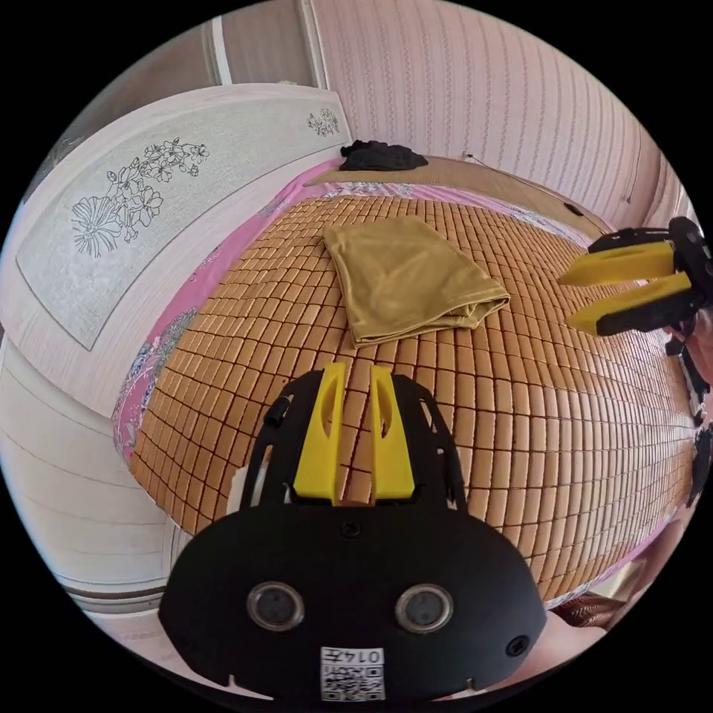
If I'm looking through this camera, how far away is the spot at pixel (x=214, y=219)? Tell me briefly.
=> 15.8 inches, roughly.
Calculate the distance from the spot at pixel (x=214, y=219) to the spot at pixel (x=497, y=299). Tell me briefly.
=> About 27.1 inches.
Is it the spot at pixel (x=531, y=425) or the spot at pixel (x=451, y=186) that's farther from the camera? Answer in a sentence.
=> The spot at pixel (x=451, y=186) is deeper.
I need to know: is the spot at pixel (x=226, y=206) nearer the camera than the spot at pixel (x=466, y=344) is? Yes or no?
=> No.
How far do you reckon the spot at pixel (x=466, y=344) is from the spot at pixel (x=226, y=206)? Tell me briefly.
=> 27.1 inches or so.
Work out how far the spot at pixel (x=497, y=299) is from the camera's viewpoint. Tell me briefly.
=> Maybe 11.2 inches.
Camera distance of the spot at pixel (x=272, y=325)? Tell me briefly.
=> About 11.7 inches.
